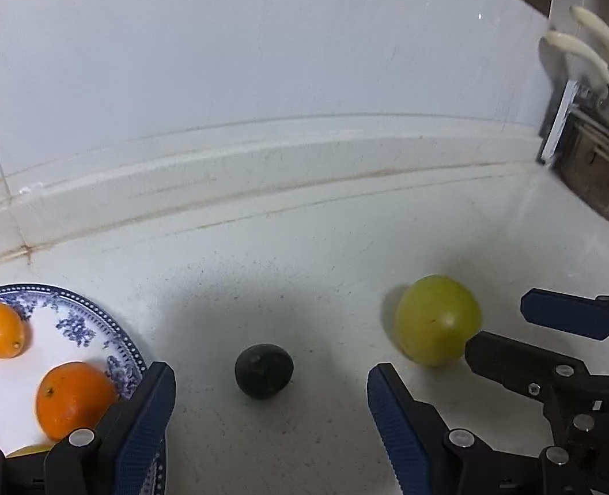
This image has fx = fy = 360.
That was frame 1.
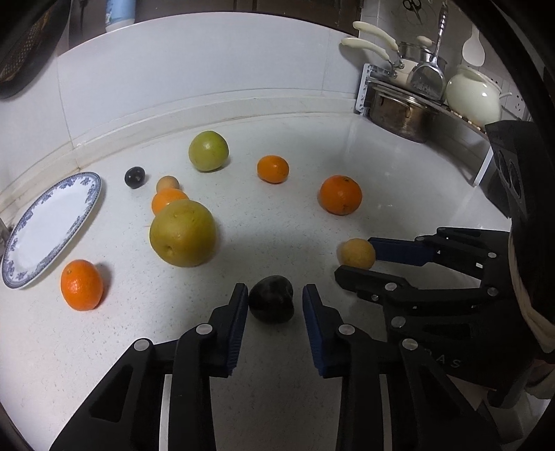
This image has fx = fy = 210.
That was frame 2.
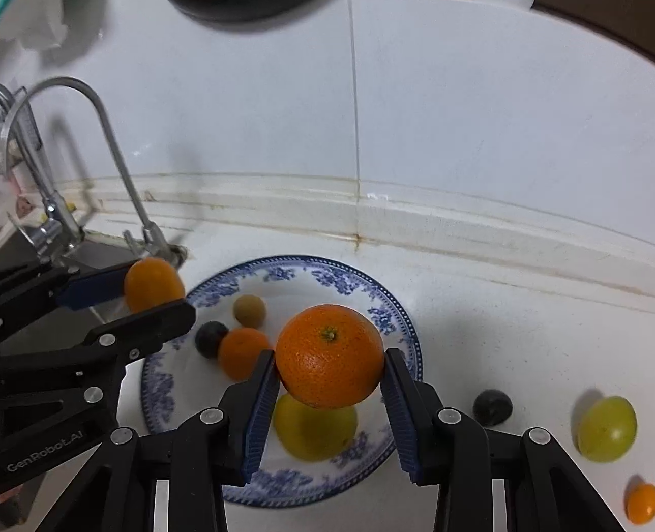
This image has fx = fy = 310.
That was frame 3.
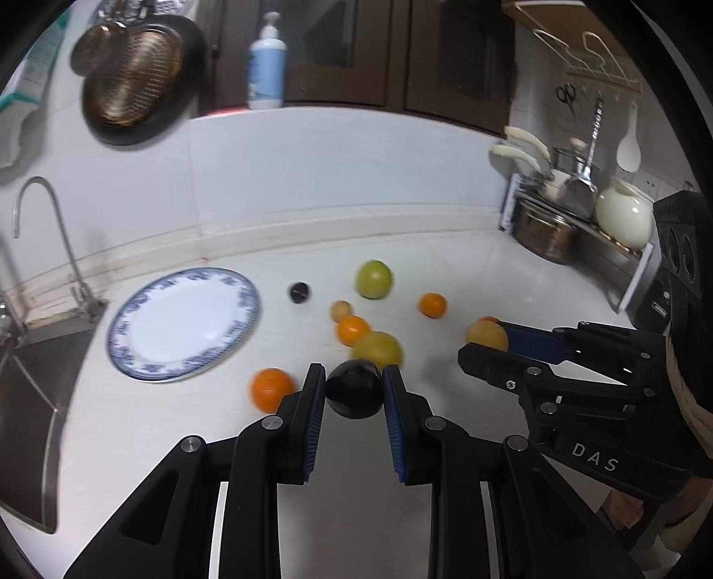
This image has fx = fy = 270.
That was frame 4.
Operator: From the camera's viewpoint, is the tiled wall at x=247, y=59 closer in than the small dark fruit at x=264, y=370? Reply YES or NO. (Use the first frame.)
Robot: NO
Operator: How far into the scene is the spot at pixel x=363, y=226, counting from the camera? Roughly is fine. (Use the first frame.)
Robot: Around 0.29 meters.
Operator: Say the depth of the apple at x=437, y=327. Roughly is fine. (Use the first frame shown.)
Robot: 0.17 meters.
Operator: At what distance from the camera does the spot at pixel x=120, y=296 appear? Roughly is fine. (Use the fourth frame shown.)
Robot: Its depth is about 0.34 meters.
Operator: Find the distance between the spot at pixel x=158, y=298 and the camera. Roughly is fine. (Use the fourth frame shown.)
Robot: Maybe 0.33 meters.
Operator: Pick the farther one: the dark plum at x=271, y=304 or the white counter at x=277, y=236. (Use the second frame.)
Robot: The farther one is the white counter.
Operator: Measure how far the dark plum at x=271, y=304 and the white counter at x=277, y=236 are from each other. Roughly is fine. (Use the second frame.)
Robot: That's roughly 0.08 meters.
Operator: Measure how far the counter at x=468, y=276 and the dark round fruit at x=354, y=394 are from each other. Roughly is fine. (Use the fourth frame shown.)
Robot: Just about 0.39 meters.
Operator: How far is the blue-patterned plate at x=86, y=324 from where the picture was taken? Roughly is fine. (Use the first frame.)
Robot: Estimated at 0.17 meters.
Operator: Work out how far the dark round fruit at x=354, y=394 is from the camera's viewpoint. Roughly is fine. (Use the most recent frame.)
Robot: Looks like 0.12 meters.
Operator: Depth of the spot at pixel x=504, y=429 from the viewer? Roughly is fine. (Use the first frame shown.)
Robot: Around 0.16 meters.
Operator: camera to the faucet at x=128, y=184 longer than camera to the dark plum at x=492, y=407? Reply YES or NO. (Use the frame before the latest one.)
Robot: YES
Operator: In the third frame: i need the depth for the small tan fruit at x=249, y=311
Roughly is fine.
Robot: Close to 0.25 meters.
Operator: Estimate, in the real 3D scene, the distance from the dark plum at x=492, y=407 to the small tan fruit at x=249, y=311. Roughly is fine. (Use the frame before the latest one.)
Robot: About 0.20 meters apart.
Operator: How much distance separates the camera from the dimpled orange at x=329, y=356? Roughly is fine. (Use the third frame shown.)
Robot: 0.10 meters.
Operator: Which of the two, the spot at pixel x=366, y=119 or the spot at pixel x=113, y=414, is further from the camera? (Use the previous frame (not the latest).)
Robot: The spot at pixel x=366, y=119 lies farther out.
